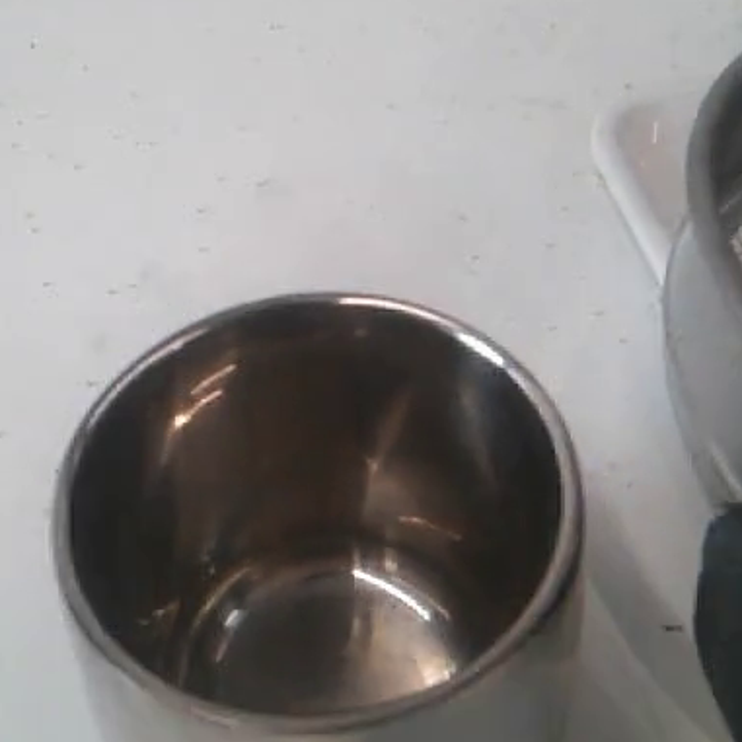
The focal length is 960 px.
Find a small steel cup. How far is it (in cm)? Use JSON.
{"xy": [248, 641], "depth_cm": 18.7}
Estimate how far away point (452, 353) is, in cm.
15.7
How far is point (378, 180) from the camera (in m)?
0.307
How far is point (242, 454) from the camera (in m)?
0.172
